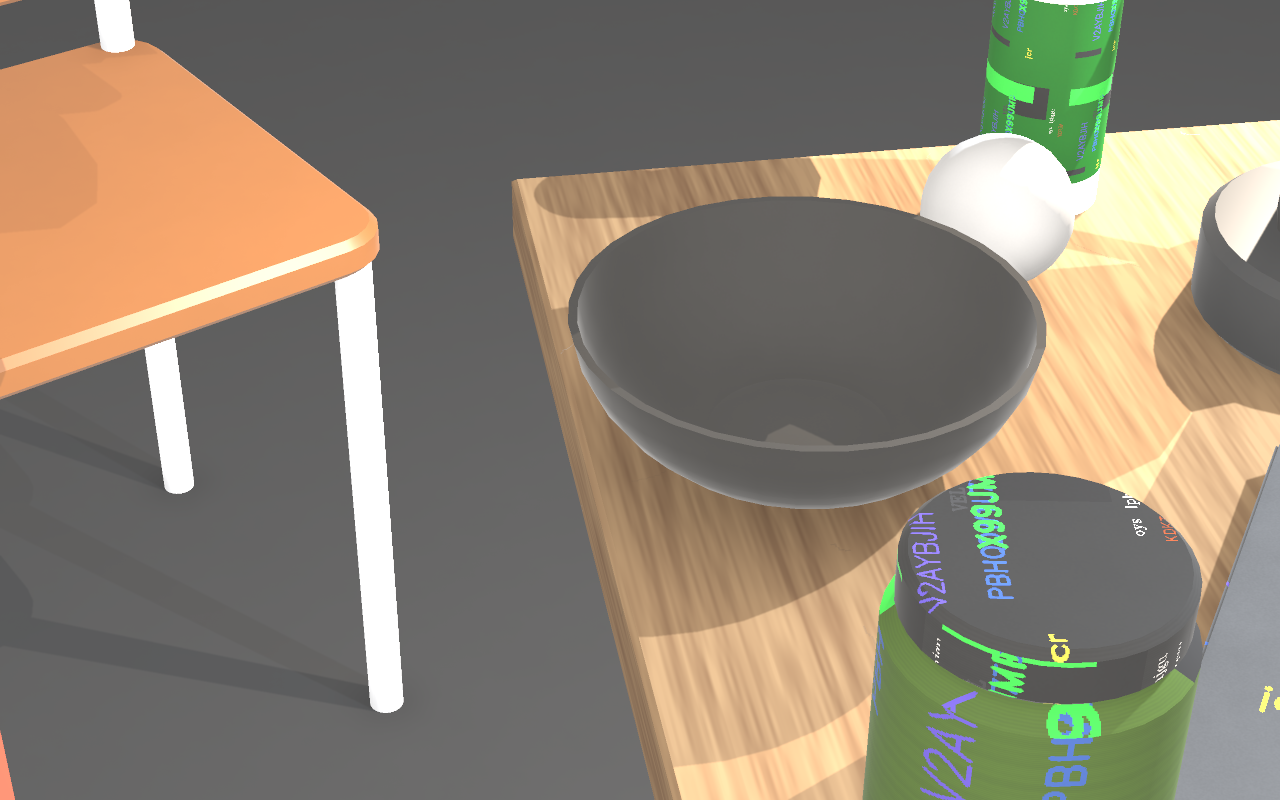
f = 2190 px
camera depth of the jar at <1034, 647> ... 44.1 cm
the ball at <1004, 199> depth value ... 78.1 cm
the bowl at <805, 347> depth estimate ... 77.0 cm
lens-to-spot at <100, 25> distance ... 181.7 cm
